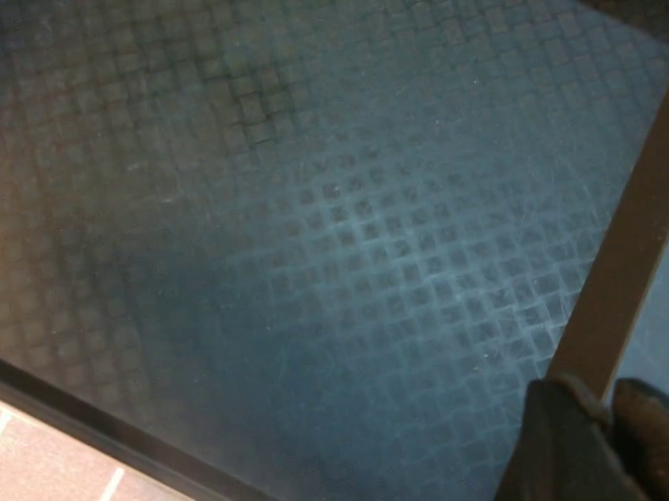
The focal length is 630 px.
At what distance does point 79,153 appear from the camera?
26.5 centimetres

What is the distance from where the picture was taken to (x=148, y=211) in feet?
0.860

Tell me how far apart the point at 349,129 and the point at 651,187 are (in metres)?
0.130

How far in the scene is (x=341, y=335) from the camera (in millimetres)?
257

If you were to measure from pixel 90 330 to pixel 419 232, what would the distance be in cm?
13.8

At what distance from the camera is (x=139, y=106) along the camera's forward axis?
10.64 inches

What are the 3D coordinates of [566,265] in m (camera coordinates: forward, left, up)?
(0.267, -0.099, -0.006)

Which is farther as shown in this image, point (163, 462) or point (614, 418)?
point (163, 462)

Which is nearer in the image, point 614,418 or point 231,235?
point 614,418

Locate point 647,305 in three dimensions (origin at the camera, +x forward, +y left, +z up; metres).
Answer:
(0.237, -0.119, -0.021)

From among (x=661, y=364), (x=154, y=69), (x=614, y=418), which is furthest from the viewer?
(x=154, y=69)

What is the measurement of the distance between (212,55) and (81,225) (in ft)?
0.297

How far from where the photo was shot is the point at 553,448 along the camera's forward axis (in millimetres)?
89

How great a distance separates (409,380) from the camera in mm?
255

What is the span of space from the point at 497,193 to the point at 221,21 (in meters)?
0.141

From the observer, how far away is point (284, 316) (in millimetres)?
257

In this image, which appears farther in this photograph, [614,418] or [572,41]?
[572,41]

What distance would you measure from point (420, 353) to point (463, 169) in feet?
0.268

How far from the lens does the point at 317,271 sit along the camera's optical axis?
26.1 cm

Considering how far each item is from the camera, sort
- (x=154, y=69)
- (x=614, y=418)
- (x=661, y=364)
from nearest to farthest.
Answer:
(x=614, y=418), (x=661, y=364), (x=154, y=69)

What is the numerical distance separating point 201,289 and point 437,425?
4.33 inches

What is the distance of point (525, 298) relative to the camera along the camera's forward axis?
26.4 centimetres

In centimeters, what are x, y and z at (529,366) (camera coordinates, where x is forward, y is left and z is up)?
(25.9, -8.1, -4.8)
